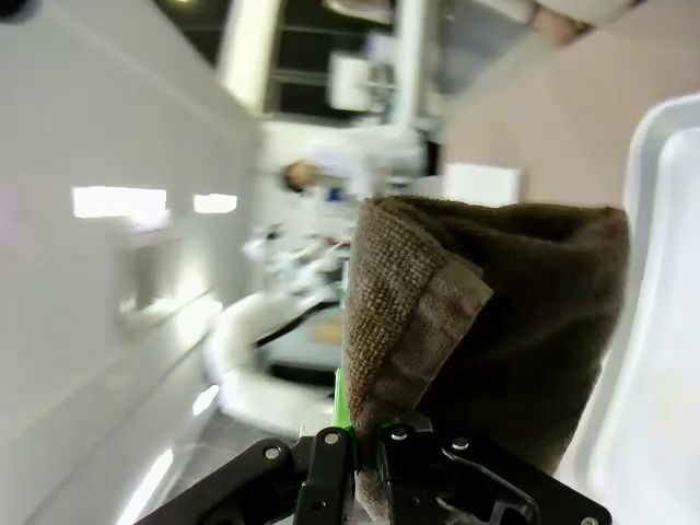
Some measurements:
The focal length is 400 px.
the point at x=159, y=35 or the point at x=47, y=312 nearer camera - the point at x=47, y=312
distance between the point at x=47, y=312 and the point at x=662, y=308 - 2.38m
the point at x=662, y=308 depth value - 0.25m
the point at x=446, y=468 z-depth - 0.09m
